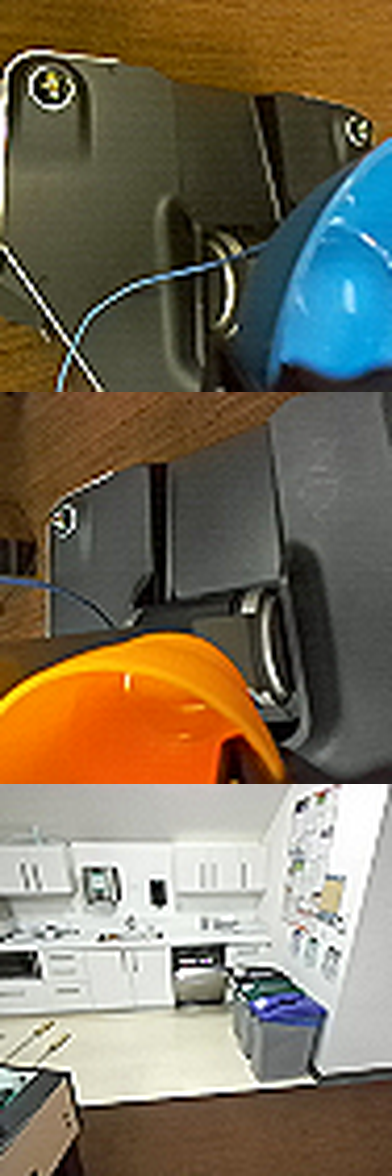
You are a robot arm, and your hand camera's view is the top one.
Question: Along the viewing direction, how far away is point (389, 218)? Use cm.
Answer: It's 17.1cm away.

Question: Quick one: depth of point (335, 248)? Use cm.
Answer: The depth is 17.6cm.

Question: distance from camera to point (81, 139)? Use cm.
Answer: I'd estimate 45.9cm.

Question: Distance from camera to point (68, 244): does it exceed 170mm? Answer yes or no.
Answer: yes

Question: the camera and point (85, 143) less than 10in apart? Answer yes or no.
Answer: no

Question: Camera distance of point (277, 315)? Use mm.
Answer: That's 125mm.

